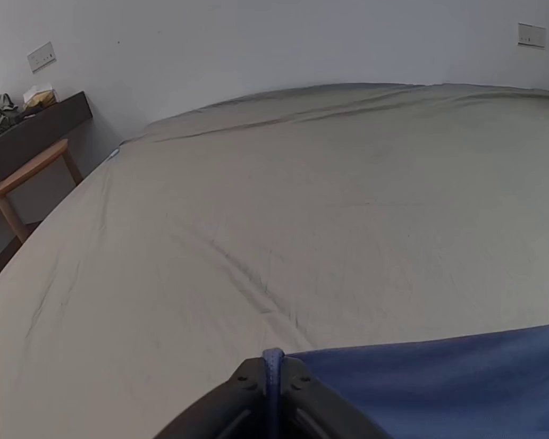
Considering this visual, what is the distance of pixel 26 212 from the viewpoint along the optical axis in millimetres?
1517

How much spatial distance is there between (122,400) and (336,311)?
0.25 meters

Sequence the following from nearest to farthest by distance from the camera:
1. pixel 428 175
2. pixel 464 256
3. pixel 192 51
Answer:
pixel 464 256, pixel 428 175, pixel 192 51

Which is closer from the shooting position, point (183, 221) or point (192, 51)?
point (183, 221)

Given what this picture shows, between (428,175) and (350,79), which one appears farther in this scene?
(350,79)

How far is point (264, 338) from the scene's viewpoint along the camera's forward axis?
0.30m

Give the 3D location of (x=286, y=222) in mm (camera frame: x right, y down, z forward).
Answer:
(18, 4, 457)

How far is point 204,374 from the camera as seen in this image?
0.27m

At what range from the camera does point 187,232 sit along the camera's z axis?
0.48 meters

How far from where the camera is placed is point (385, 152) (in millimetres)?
601

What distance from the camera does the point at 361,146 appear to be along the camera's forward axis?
637 mm

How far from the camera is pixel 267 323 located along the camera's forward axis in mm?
313

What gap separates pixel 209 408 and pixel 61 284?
495 mm

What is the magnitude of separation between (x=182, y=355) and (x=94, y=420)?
0.12 m

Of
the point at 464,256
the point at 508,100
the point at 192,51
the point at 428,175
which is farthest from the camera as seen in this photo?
the point at 192,51

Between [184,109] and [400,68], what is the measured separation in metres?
0.90

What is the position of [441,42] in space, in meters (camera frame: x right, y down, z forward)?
(0.658, -0.707, 0.953)

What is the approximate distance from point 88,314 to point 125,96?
1.12 metres

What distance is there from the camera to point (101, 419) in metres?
0.23

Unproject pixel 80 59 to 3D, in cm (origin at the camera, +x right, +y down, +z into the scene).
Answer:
(-86.0, -72.5, 105.0)

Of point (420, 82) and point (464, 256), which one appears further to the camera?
point (420, 82)

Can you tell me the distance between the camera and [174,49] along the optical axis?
1.05 m

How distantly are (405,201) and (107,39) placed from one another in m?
1.29
